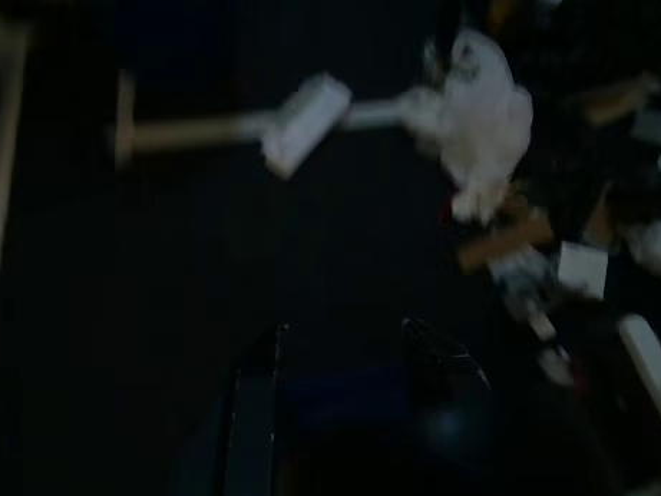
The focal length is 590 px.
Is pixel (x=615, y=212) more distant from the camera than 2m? No.
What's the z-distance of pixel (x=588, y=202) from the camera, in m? 0.77m.
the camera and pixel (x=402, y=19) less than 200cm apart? Yes.
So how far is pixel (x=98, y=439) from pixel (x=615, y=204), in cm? 69cm.
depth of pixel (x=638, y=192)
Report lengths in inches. 29in.
